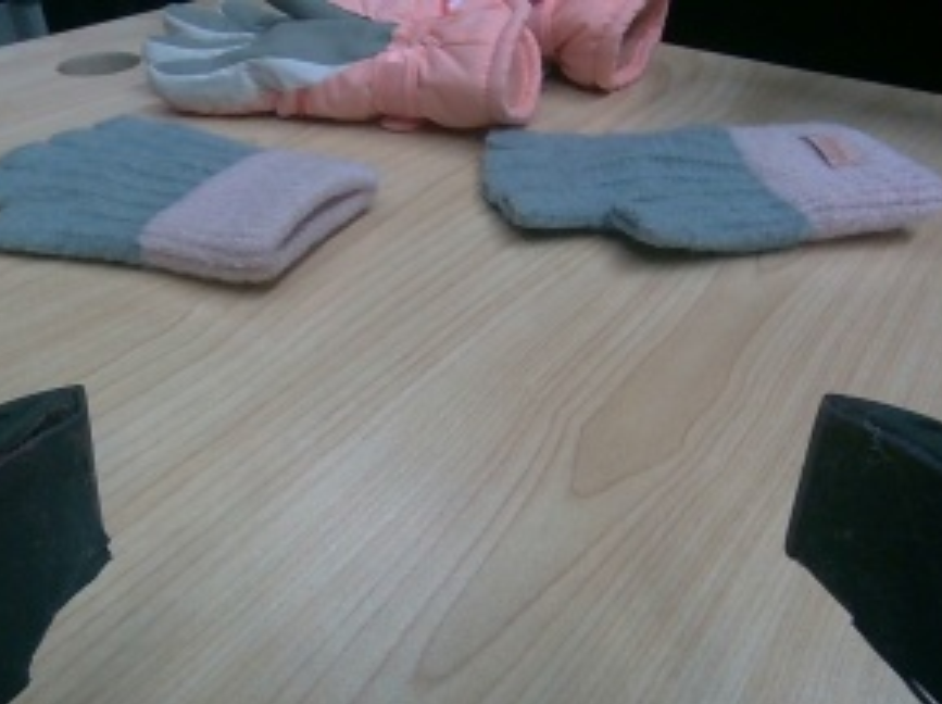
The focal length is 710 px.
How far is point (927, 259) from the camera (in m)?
0.245
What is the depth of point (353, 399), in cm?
19.2
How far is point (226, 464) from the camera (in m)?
0.173
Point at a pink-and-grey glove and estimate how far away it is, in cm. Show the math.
Position in the image: (294, 57)
Edge pixels: (148, 63), (539, 63)
Size in pixels = 539 - 148 = 391 px
Actual size ≈ 19.4 cm
Distance from the camera = focal length × actual size / size in pixels = 710 × 19.4 / 391 = 35.2 cm
